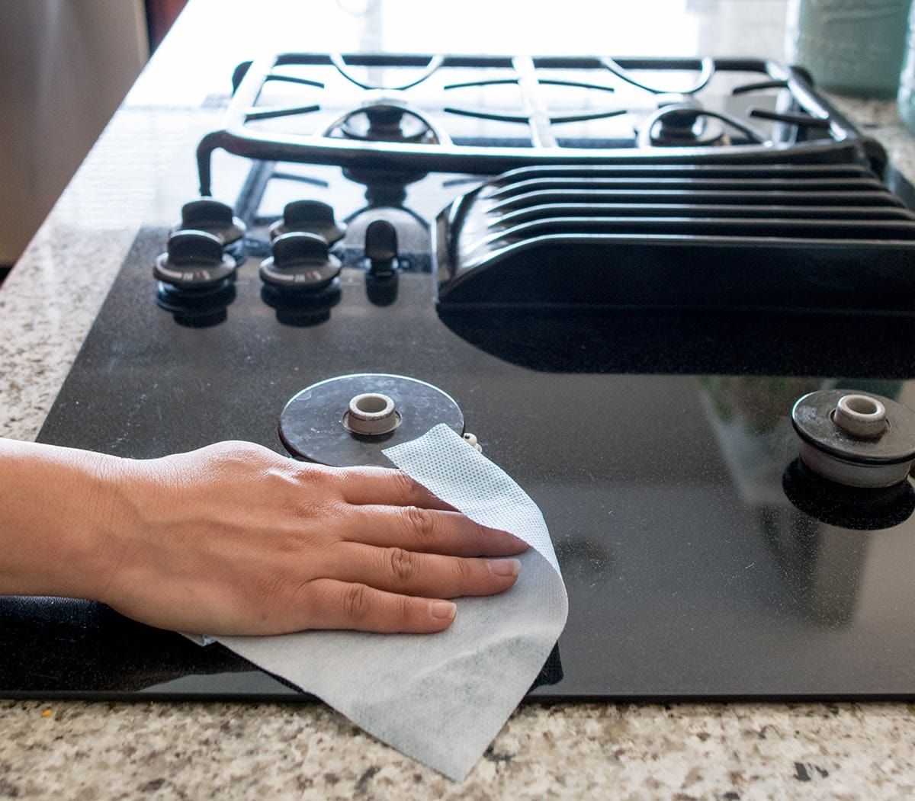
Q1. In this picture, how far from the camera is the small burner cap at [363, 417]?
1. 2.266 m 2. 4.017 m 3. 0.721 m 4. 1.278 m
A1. 3

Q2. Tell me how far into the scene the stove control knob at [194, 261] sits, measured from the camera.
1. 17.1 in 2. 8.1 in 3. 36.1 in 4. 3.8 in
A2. 3

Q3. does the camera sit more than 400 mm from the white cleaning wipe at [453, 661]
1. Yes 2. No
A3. 1

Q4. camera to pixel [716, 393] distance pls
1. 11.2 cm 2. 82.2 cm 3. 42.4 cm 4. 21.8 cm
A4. 2

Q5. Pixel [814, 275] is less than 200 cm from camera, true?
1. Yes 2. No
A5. 1

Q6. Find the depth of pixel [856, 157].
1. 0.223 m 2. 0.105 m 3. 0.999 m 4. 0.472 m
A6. 3

